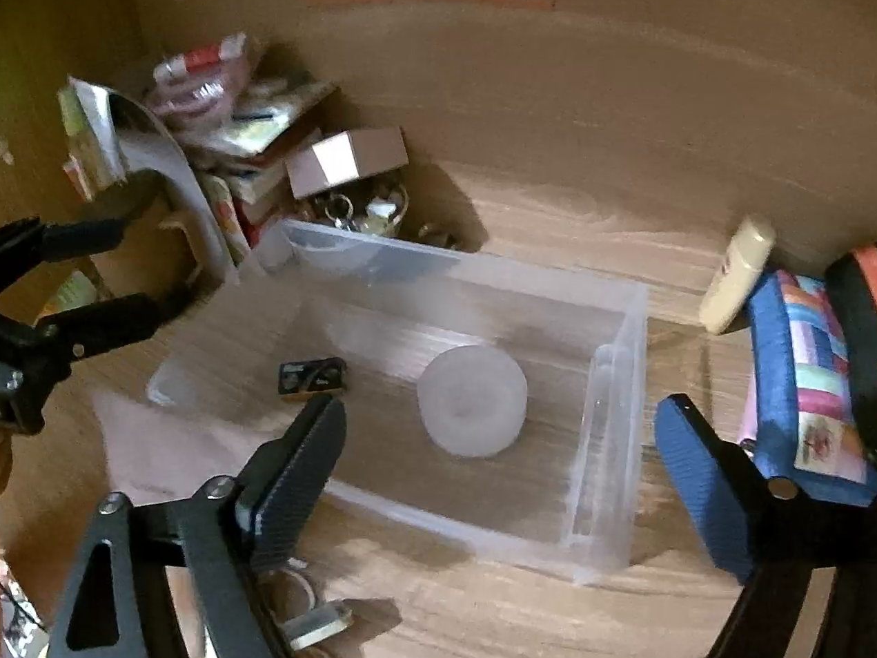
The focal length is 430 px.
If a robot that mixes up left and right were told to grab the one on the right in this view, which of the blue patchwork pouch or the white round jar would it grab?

the white round jar

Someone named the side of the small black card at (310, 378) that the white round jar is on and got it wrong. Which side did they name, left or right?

left

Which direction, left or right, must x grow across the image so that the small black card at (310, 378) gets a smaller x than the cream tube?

right

